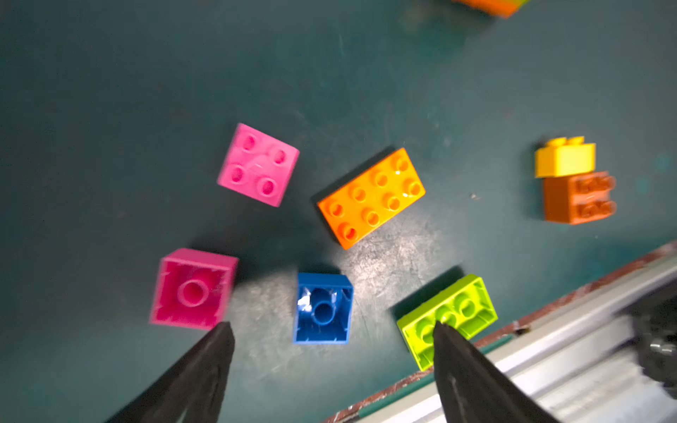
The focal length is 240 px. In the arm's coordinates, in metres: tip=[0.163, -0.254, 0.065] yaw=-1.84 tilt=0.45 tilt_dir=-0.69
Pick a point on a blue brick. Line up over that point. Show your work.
Blue brick: pixel (325, 291)
Spot straight below the gripper: (321, 295)
Offset right in the image ≈ 0.003 m
Offset up in the image ≈ 0.001 m
Image right, in the arm's axes = (cos(yaw), sin(yaw)) = (cos(-1.84), sin(-1.84)) = (-0.266, -0.964)
Image up, in the arm's axes = (-sin(yaw), cos(yaw)) = (0.964, -0.266)
Move = offset right × image right + offset up × image up = 0.003 × (-0.266, -0.964) + 0.001 × (0.964, -0.266) = (0.000, -0.003) m
Goal = tip + move = (0.163, -0.254) + (0.000, -0.003) = (0.163, -0.257) m
Distance to move = √(0.000² + (-0.003)²) = 0.003 m
Lined up to begin with (within 0.02 m)? 0.003 < 0.02, so yes
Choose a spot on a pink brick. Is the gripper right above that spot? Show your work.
Pink brick: pixel (259, 163)
Spot straight below the gripper: (321, 295)
Offset right in the image ≈ -0.032 m
Offset up in the image ≈ 0.069 m
Image right, in the arm's axes = (cos(yaw), sin(yaw)) = (cos(-1.84), sin(-1.84)) = (-0.266, -0.964)
Image up, in the arm's axes = (-sin(yaw), cos(yaw)) = (0.964, -0.266)
Move = offset right × image right + offset up × image up = -0.032 × (-0.266, -0.964) + 0.069 × (0.964, -0.266) = (0.075, 0.012) m
Goal = tip + move = (0.163, -0.254) + (0.075, 0.012) = (0.238, -0.242) m
Distance to move = √(0.075² + 0.012²) = 0.076 m
Lined up (within 0.02 m)? 0.076 ≥ 0.02, so no
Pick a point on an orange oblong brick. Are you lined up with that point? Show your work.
Orange oblong brick: pixel (355, 210)
Spot straight below the gripper: (321, 295)
Offset right in the image ≈ 0.023 m
Offset up in the image ≈ 0.045 m
Image right, in the arm's axes = (cos(yaw), sin(yaw)) = (cos(-1.84), sin(-1.84)) = (-0.266, -0.964)
Image up, in the arm's axes = (-sin(yaw), cos(yaw)) = (0.964, -0.266)
Move = offset right × image right + offset up × image up = 0.023 × (-0.266, -0.964) + 0.045 × (0.964, -0.266) = (0.037, -0.034) m
Goal = tip + move = (0.163, -0.254) + (0.037, -0.034) = (0.200, -0.288) m
Distance to move = √(0.037² + (-0.034)²) = 0.050 m
Lined up (within 0.02 m)? 0.050 ≥ 0.02, so no
